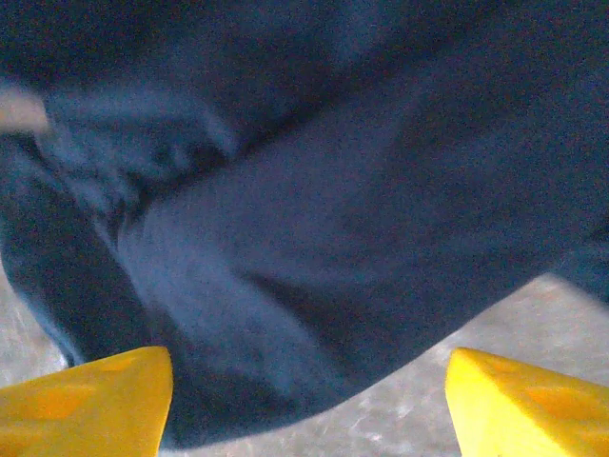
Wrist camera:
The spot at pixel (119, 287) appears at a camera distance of 189 mm.
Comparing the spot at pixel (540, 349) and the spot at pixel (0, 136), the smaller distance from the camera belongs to the spot at pixel (540, 349).
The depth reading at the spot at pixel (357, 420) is 178 mm.
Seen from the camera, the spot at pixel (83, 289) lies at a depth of 195 mm.
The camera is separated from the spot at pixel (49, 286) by 196 mm.
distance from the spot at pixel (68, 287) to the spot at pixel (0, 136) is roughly 93 mm
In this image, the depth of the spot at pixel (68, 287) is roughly 195 mm.
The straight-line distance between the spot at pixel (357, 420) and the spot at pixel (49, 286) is 174 mm.
